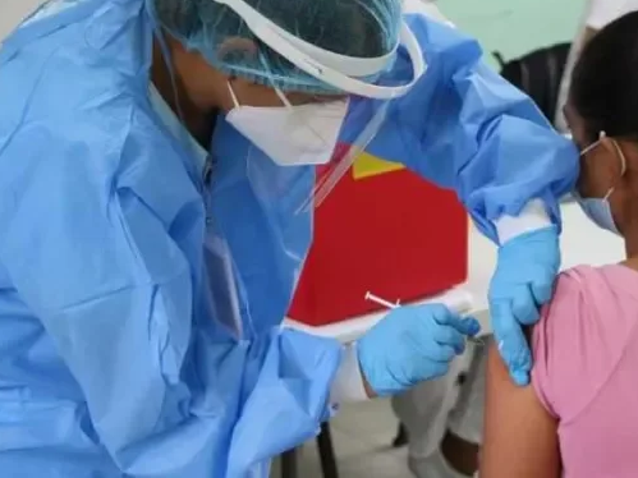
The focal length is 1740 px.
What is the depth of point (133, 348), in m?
1.591
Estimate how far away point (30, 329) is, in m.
1.662
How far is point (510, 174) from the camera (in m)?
1.845
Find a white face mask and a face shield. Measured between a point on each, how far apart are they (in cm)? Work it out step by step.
White face mask: at (290, 129), depth: about 175.3 cm
Face shield: at (316, 115), depth: about 174.2 cm
Offset in the image plane: about 3.0 cm
Depth offset = 175.3 - 174.2 = 1.1 cm
Distance = sqrt(offset in the image plane^2 + depth offset^2) = sqrt(3.0^2 + 1.1^2) = 3.2 cm
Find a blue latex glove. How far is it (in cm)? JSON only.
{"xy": [522, 294], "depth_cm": 171.0}
